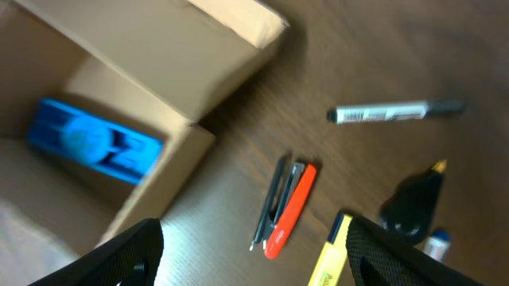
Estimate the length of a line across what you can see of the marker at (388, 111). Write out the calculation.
Actual span: about 14.8 cm
Edges: (327, 115), (464, 107)
Apparent span = sqrt((464 - 327)^2 + (115 - 107)^2) = 137 px
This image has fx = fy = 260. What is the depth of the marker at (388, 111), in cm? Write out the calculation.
Distance = focal length * actual span / apparent span = 260 * 14.8 / 137 = 28.1 cm
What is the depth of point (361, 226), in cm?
8.5
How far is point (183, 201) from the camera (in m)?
0.290
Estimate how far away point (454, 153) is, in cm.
27.4
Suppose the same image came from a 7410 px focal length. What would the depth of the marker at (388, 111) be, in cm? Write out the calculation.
Distance = focal length * actual span / apparent span = 7410 * 14.8 / 137 = 800.5 cm
